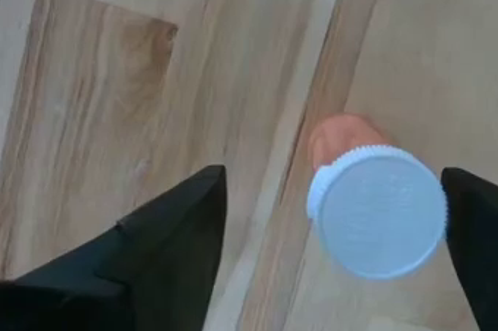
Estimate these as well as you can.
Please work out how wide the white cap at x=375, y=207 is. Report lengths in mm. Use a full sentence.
The true width of the white cap at x=375, y=207 is 25 mm.
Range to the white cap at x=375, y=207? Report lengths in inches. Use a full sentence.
In this image, the depth of the white cap at x=375, y=207 is roughly 3.5 in.
